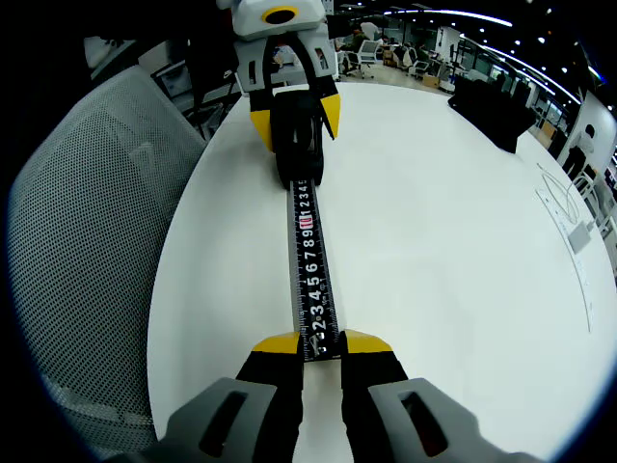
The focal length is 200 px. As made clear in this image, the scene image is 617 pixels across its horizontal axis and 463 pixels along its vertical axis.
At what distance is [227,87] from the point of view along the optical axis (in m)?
0.772

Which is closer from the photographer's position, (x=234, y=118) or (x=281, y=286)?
(x=281, y=286)

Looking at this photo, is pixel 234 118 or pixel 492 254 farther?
pixel 234 118

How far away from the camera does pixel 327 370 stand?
0.112 m

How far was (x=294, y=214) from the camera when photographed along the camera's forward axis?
16.9 cm

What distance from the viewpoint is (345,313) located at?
13.4 centimetres

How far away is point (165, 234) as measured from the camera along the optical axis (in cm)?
20.2

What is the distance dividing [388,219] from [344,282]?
7.3 cm

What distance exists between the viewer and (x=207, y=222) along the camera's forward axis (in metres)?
0.183

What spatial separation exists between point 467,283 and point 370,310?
0.305 ft

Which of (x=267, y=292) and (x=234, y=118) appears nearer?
(x=267, y=292)

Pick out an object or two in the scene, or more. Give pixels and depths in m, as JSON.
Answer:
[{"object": "case", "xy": [294, 135], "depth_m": 0.160}]

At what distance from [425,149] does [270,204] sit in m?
0.231

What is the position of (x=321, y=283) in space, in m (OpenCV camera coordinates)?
(0.004, 0.031, 0.134)

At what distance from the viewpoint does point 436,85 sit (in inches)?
111.33

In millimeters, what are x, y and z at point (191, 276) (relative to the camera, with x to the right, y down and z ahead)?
(-108, 34, 151)

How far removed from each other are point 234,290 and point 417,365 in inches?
5.75

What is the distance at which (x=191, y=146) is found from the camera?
26.0cm
